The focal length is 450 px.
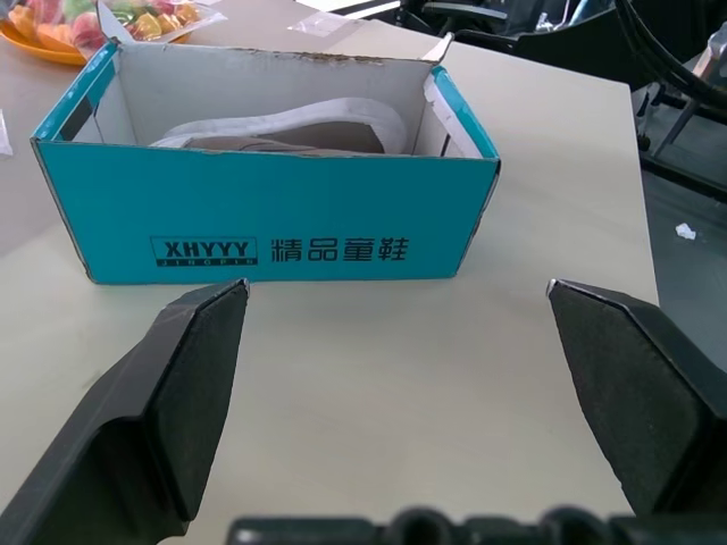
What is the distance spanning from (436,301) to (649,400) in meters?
0.210

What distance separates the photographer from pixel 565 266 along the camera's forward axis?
0.321m

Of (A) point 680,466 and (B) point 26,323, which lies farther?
(B) point 26,323

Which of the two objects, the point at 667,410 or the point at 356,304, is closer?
the point at 667,410

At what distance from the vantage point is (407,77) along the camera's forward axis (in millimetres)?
324

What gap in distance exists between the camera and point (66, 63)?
0.460 meters

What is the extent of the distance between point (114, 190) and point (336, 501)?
17.9 cm

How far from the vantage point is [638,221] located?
37.6cm

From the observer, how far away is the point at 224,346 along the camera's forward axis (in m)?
0.086

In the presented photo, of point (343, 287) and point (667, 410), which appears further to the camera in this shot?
point (343, 287)

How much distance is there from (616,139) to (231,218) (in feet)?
1.483

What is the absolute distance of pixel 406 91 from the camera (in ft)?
1.083

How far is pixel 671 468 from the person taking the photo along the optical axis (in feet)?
0.211

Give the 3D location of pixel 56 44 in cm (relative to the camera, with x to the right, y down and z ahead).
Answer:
(-31.3, -24.0, 45.0)

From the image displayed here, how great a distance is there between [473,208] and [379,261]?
6.3 cm

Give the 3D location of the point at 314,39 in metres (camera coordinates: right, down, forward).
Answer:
(-0.069, -0.341, 0.630)

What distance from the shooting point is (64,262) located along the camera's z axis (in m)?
0.269
